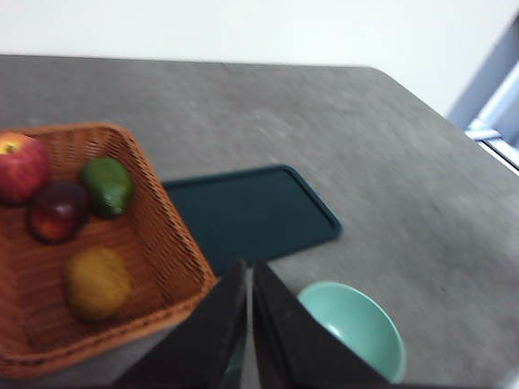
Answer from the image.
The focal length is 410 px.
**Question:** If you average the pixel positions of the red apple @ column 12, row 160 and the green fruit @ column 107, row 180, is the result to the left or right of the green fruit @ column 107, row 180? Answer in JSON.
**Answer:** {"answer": "left"}

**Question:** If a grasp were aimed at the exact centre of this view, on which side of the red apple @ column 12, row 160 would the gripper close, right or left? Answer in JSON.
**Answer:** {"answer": "right"}

